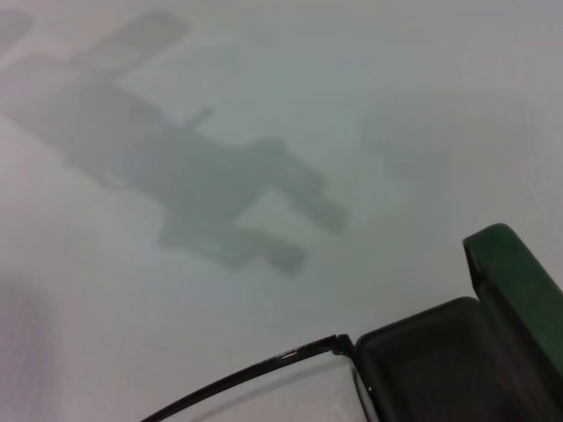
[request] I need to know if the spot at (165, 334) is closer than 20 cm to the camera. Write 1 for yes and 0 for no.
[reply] 0
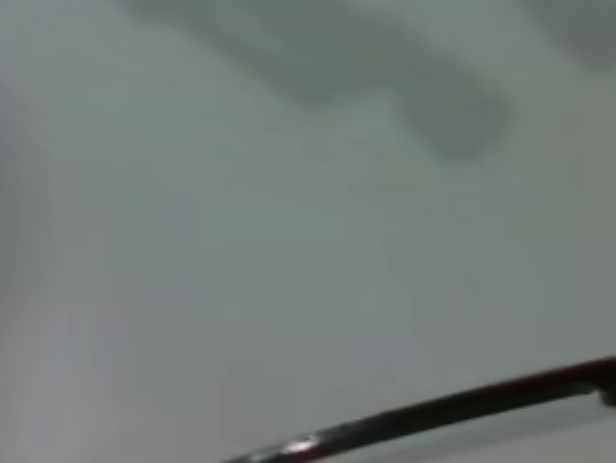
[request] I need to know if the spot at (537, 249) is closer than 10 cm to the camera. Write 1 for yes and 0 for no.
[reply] 0
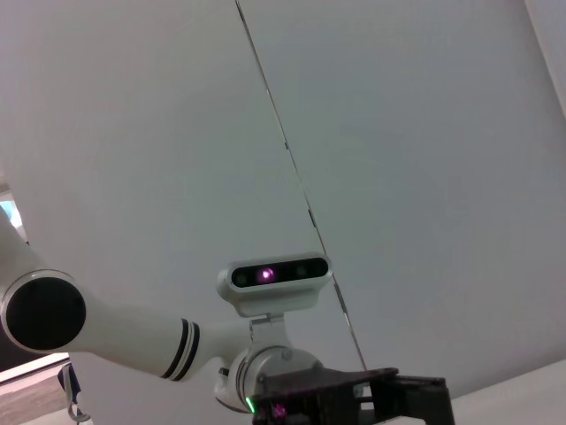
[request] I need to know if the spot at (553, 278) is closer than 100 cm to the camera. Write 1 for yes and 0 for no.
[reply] 1
